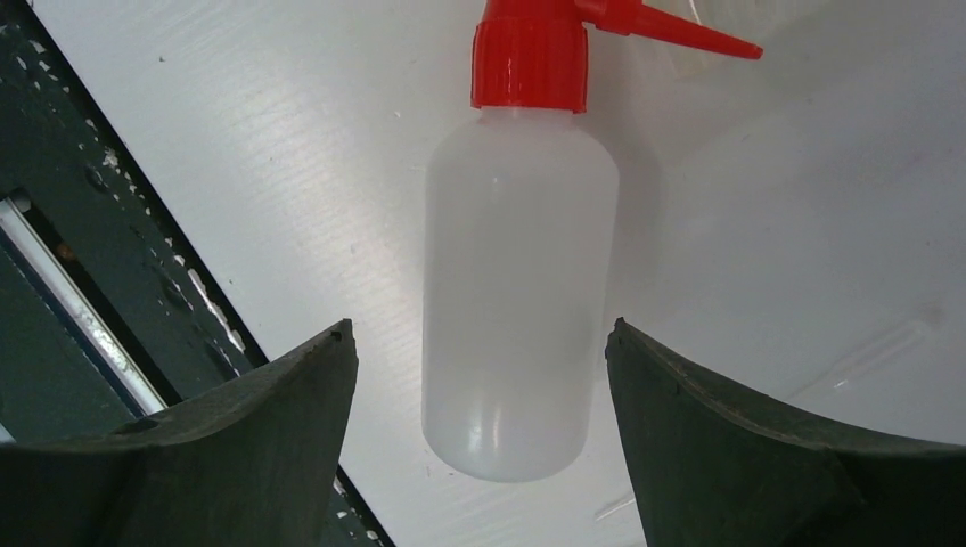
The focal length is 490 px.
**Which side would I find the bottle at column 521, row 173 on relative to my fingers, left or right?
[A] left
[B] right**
B

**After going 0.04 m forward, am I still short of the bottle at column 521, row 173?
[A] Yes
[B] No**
B

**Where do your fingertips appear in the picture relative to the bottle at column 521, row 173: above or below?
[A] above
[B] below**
B

